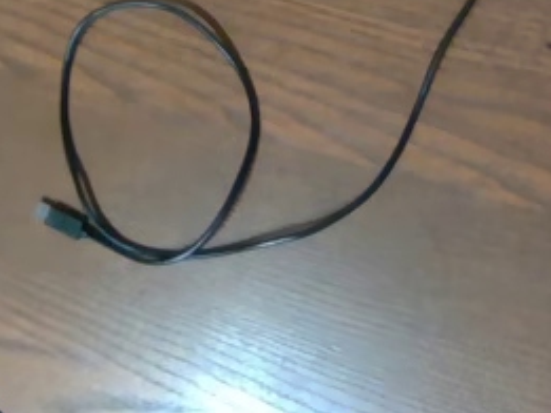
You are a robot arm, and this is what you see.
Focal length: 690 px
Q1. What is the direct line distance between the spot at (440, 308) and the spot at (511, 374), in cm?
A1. 5.5

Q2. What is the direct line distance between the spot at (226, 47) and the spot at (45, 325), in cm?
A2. 22.9

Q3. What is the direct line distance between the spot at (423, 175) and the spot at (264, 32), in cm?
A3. 13.7

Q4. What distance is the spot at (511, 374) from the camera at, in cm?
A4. 40.7

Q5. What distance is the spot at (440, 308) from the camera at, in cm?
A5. 41.7

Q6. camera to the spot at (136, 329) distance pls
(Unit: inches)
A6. 18.2

